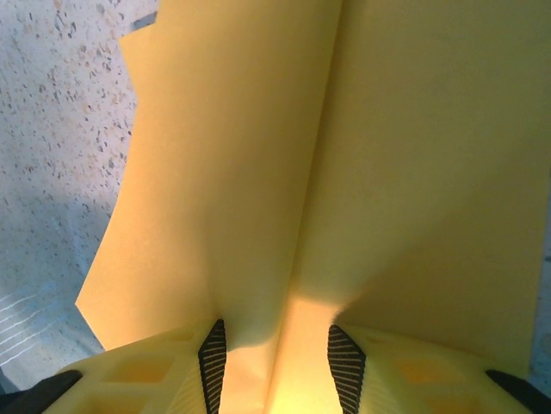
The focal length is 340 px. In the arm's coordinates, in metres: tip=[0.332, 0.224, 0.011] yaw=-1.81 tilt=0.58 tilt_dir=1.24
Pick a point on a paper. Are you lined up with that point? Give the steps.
Paper: at (258, 172)
Where the gripper would land: (291, 325)
Offset right in the picture ≈ -0.009 m
Offset up in the picture ≈ 0.044 m
Picture right, in the arm's axes = (cos(yaw), sin(yaw)) = (cos(-1.81), sin(-1.81)) = (-0.237, -0.972)
Picture up, in the arm's axes = (-sin(yaw), cos(yaw)) = (0.972, -0.237)
Move = offset right · picture right + offset up · picture up = -0.009 · (-0.237, -0.972) + 0.044 · (0.972, -0.237) = (0.045, -0.002) m
New position = tip + move = (0.332, 0.224) + (0.045, -0.002) = (0.377, 0.222) m
Distance to move = √(0.045² + (-0.002)²) = 0.045 m
Lined up (within 0.02 m)? 0.045 ≥ 0.02, so no
